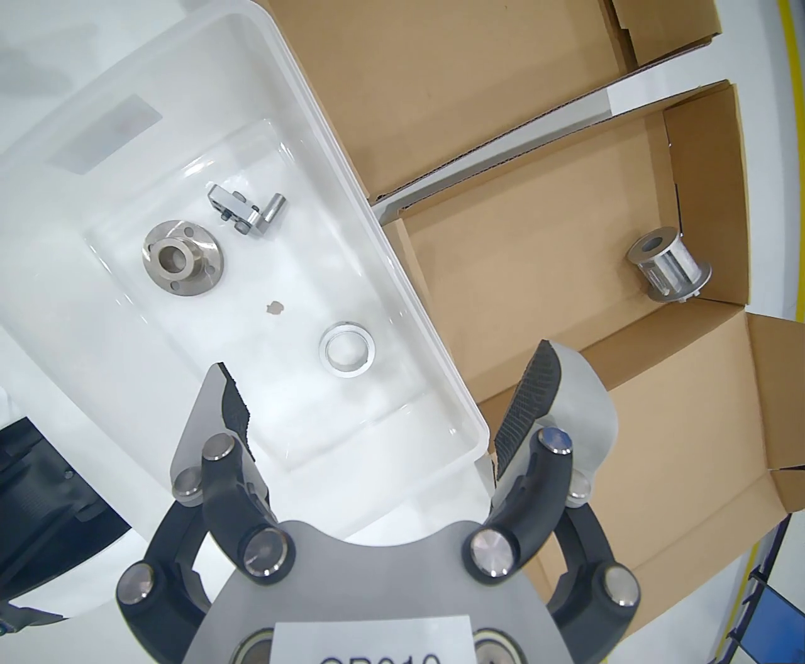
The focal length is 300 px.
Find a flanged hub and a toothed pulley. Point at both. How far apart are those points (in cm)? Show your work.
Flanged hub: pixel (181, 257), depth ≈ 21.8 cm
Toothed pulley: pixel (670, 265), depth ≈ 26.5 cm
Gap in the image plane ≈ 41.7 cm
Depth gap = 26.5 - 21.8 = 4.7 cm
Straight-line distance = sqrt(gap in the image plane^2 + depth gap^2) = sqrt(41.7^2 + 4.7^2) = 42.0 cm
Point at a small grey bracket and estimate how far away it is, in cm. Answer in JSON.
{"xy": [249, 210], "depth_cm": 21.5}
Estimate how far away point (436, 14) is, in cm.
21.3
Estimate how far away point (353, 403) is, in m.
0.294
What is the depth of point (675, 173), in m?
0.282
